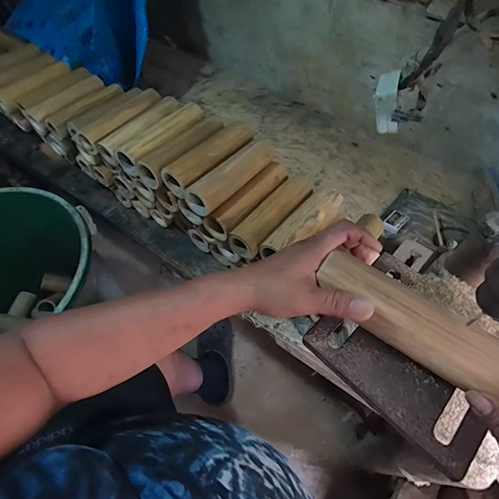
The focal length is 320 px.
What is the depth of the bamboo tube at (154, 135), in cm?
59.4
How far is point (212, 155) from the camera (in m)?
0.532
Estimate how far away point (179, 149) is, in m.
0.547
